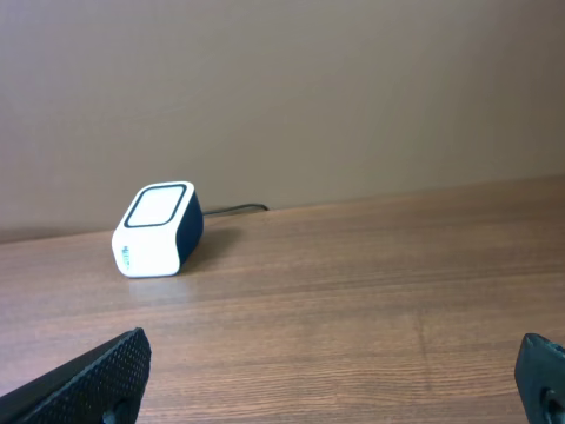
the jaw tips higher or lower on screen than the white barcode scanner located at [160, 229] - Lower.
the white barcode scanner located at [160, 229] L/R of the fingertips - Left.
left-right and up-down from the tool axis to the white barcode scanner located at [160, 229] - Left 22 centimeters, down 15 centimeters.
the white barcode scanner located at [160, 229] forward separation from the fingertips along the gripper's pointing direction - 35 centimeters.
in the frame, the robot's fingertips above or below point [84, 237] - Below.
